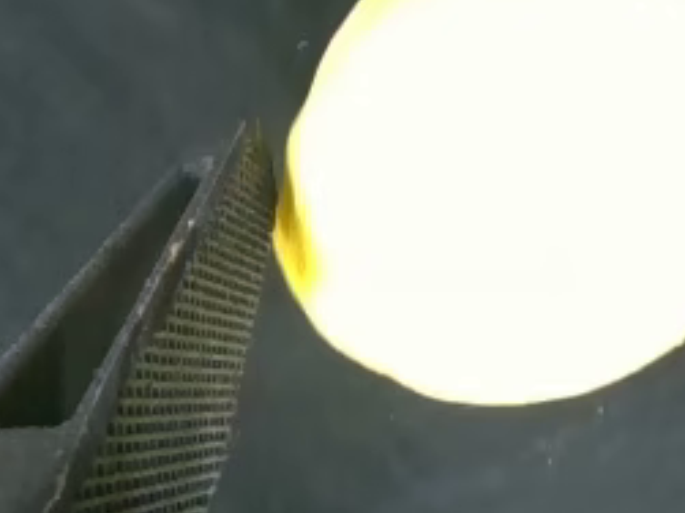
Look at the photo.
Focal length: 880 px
Between the surface at (634, 15) and the surface at (137, 137), the greater distance from the camera belongs to the surface at (137, 137).
The image puts the surface at (680, 418) at a depth of 187 mm.
The surface at (110, 145) appears at a camera distance of 150 mm.
The image puts the surface at (105, 110) at a depth of 146 mm.
The actual distance between the surface at (110, 145) and the surface at (287, 320) is close to 45 mm.
The camera is separated from the surface at (459, 34) by 94 mm.
The camera is separated from the surface at (287, 320) by 171 mm.
